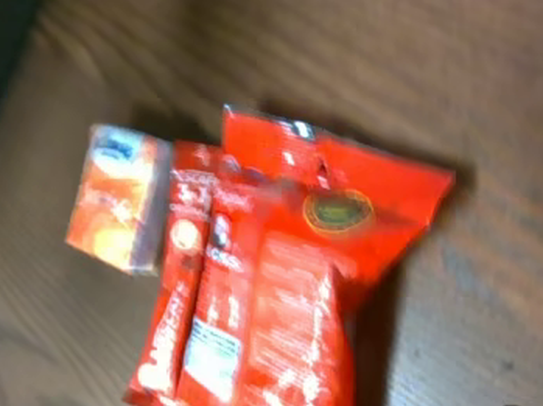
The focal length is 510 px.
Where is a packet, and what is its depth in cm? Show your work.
Location: (120, 210)
Opposite edges: (108, 261), (139, 133)
Apparent size = √((139 − 108)² + (261 − 133)²) = 132 px
Actual size ≈ 7.2 cm
Depth = focal length × actual size ÷ apparent size = 510 × 7.2 ÷ 132 = 27.8 cm
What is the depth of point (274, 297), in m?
0.22
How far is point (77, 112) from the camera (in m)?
0.34
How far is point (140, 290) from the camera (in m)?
0.31
